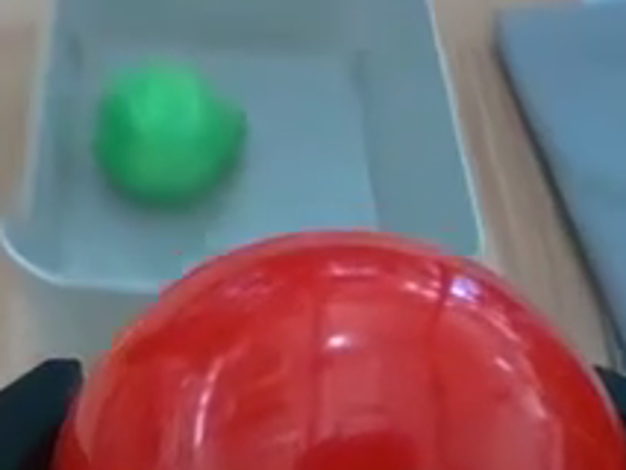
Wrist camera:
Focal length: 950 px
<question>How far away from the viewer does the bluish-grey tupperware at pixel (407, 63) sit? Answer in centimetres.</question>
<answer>Around 37 centimetres</answer>
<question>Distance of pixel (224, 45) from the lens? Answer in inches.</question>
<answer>Around 17 inches</answer>
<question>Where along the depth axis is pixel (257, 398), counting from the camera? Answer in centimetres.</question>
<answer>Around 7 centimetres</answer>
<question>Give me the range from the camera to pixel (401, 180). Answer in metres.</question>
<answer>Around 0.36 metres</answer>
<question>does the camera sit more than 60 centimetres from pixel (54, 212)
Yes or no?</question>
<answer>No</answer>
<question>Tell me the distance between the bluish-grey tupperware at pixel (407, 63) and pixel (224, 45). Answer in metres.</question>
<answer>Around 0.10 metres</answer>
